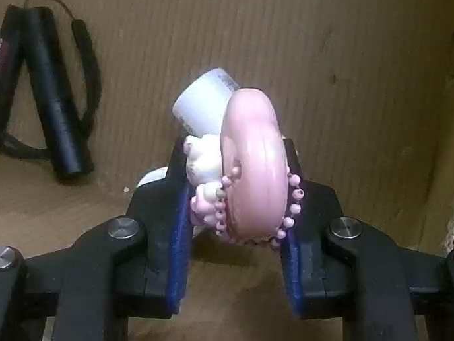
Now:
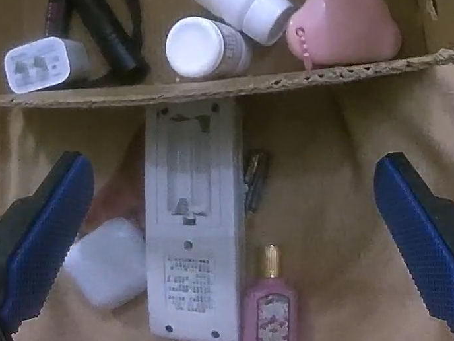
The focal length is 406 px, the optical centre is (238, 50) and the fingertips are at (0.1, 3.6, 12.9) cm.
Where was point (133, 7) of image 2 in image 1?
[92, 84]
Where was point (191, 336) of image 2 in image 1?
out of view
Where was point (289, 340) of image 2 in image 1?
out of view
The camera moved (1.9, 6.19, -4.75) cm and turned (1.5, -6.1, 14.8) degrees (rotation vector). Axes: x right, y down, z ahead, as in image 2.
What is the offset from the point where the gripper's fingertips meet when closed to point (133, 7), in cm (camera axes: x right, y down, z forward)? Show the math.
Match in image 1: (92, 84)
Lens distortion: small
Corrected for the turn = (92, 84) rotated by (-1.5, 6.1, -14.8) degrees = (153, 123)
Disparity in y = 123 - 7 = 116 px
Pixels from centre = 123 - 50 = 73 px
Depth = (focal length · move down - pixels from centre · move ahead) / disparity = (406 · 6.19 - 73 · (-4.75)) / 116 = (2513.14 - (-346.75)) / 116 = 2859.89 / 116 = 24.7 cm
Right of the camera = (x - centre x) · depth / focal length = (133 - 238) · 24.7 / 406 = -6.4 cm
Down from the camera = (y - centre y) · depth / focal length = (7 - 50) · 24.7 / 406 = -2.6 cm
From the fingertips = (right, down, depth) - fingertips = (-6.4, -2.6, 24.7) - (0.1, 3.6, 12.9) = (-6.5, -6.2, 11.8) cm
Between the fingers? no
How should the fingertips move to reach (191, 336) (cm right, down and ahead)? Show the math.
Match in image 1: out of view, so can't triangulate
Estimated depth ≈ 15.3 cm
Right of the camera ≈ -2.2 cm
Down from the camera ≈ 13.2 cm
From the fingertips = (right, down, depth) - fingertips = (-2.2, 13.2, 15.3) - (0.1, 3.6, 12.9) = (-2.3, 9.6, 2.4) cm
Between the fingers? no
